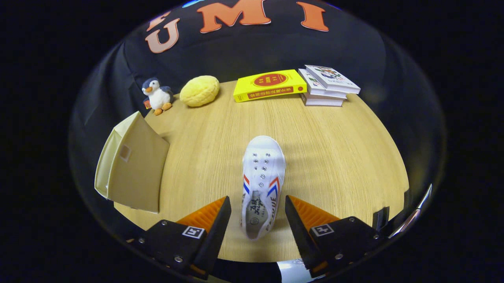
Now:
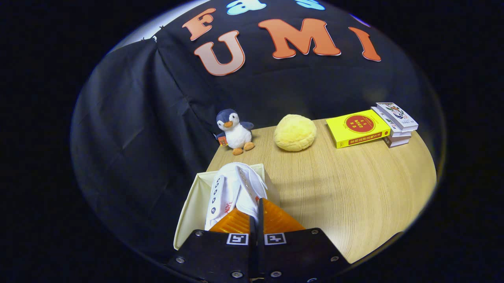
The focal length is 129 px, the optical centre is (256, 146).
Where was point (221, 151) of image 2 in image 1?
[149, 114]
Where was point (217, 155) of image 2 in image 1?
[145, 118]
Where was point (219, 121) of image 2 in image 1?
[143, 88]
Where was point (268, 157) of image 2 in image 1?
[176, 113]
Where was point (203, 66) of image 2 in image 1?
[148, 48]
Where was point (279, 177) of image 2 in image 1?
[175, 130]
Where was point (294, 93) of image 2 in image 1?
[216, 58]
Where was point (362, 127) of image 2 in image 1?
[270, 82]
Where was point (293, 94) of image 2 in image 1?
[215, 59]
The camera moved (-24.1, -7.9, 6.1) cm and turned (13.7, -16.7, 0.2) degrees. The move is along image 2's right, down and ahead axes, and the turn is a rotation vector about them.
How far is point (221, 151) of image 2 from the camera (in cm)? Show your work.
Same point in image 1: (149, 114)
Lens distortion: too large to triangulate
Depth ≈ 63.3 cm
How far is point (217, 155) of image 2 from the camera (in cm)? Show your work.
Same point in image 1: (145, 118)
Lens distortion: too large to triangulate
Depth ≈ 62.2 cm
